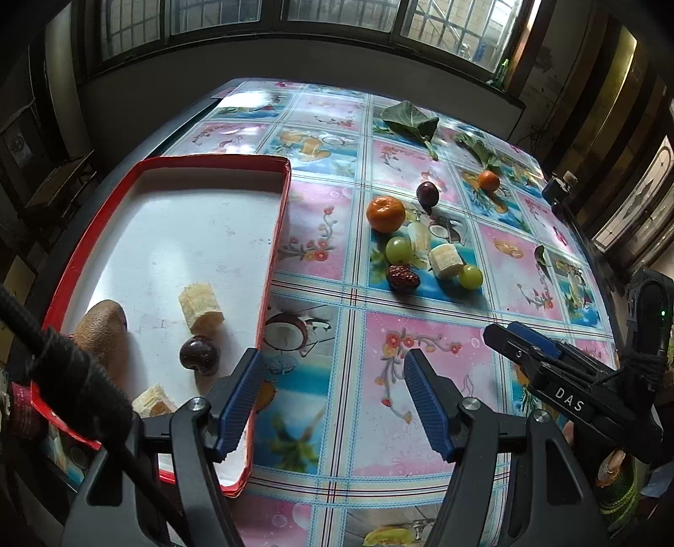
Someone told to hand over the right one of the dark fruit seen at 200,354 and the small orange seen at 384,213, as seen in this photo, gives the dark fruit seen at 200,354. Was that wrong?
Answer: yes
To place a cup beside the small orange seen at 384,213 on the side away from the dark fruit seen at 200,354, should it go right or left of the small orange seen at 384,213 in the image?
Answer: right
